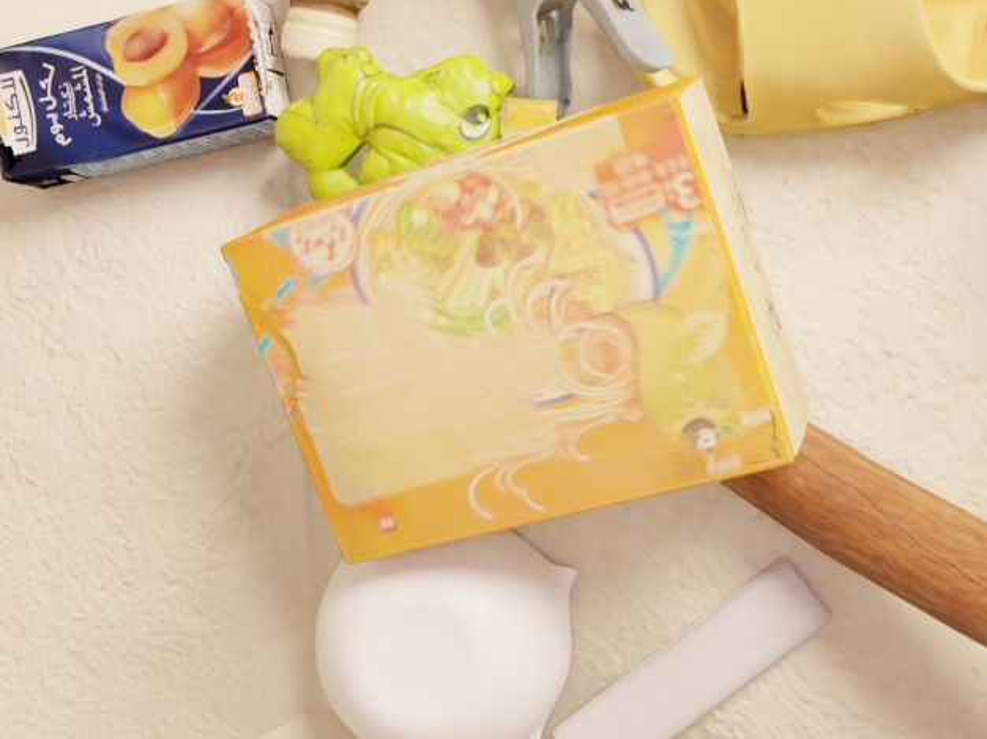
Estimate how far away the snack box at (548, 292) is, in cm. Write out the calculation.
Edges: (288, 421), (760, 266)
True size: about 20.0 cm
Size in the image = sqrt((760 - 288)^2 + (421 - 266)^2) = 497 px
Focal length: about 1450 px
Depth = focal length * true size / size in the image = 1450 * 20.0 / 497 = 58.4 cm
